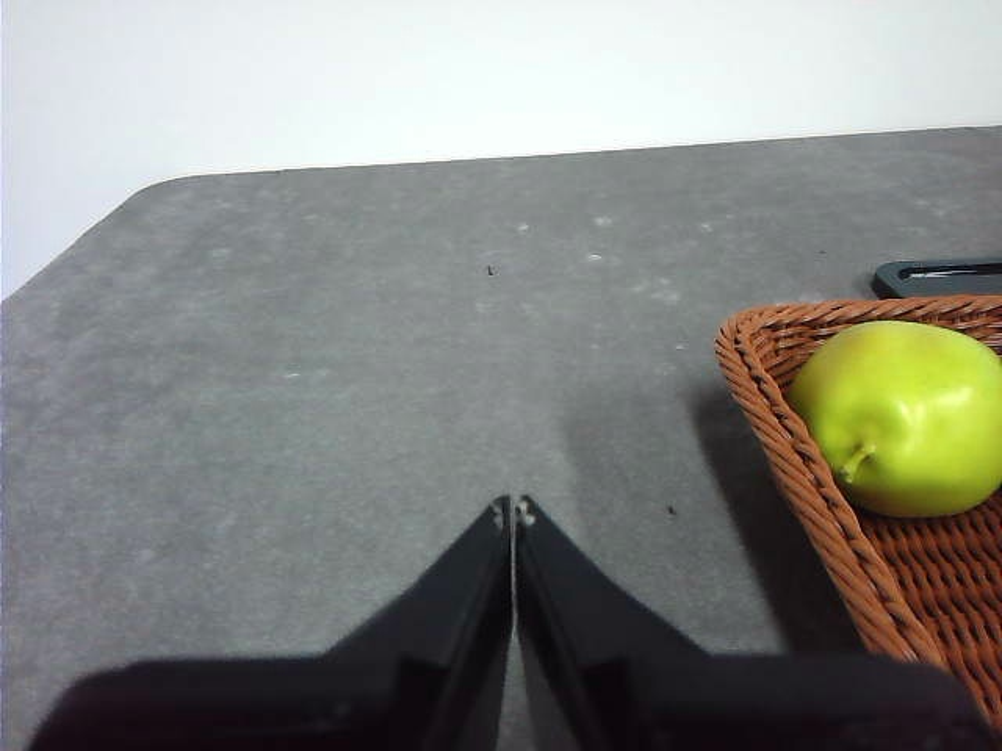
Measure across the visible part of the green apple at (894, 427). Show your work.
Actual size ≈ 7.1 cm
Endpoints: (894, 321), (894, 517)
Size in pixels = 517 - 321 = 196 px
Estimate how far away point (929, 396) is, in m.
0.23
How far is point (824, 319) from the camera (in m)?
0.30
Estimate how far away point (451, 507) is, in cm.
30.7
